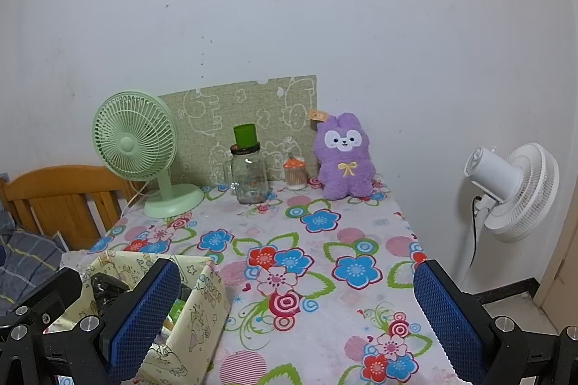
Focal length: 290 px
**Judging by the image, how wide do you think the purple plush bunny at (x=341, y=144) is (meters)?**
0.123 m

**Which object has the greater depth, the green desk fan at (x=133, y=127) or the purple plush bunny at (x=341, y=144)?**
The purple plush bunny

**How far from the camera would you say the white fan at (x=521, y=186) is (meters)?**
0.587 m

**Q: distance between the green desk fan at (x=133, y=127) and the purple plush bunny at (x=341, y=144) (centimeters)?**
48.0 cm

